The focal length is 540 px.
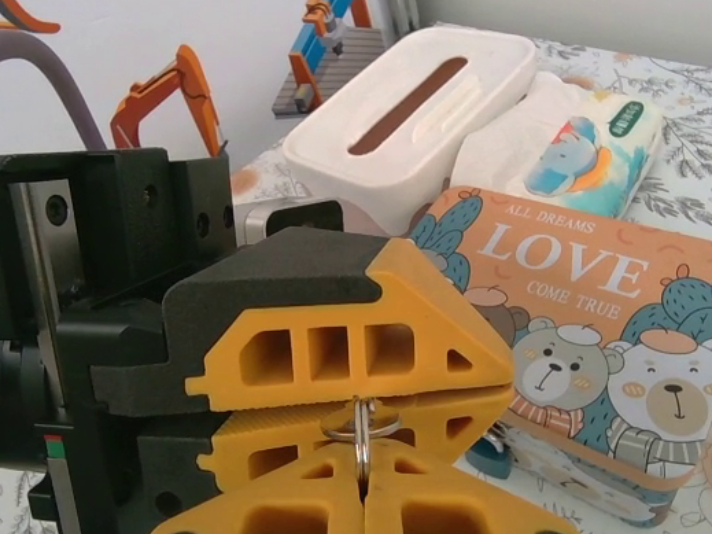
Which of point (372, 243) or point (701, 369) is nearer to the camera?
point (372, 243)

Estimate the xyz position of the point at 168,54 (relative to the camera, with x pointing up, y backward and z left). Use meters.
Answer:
(0.216, -0.551, 0.191)

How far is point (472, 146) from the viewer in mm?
357

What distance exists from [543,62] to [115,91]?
42.8 cm

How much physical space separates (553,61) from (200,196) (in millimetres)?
507

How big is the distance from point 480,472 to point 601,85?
0.377m

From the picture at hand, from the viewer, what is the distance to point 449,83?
41.0 centimetres

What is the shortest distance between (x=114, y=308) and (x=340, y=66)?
657mm

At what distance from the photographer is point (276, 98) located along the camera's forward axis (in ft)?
2.158

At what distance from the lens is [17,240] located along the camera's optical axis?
10.0cm

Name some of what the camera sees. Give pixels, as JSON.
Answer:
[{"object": "metal ring", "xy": [362, 428]}]

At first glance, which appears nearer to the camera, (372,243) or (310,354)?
(310,354)

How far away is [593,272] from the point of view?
275mm

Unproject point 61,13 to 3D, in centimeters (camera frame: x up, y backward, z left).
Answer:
(22.2, -47.5, 25.8)

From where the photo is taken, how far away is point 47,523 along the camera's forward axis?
35.0cm

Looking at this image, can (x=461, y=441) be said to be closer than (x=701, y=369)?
Yes

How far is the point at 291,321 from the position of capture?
99mm

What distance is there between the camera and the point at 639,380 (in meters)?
0.231
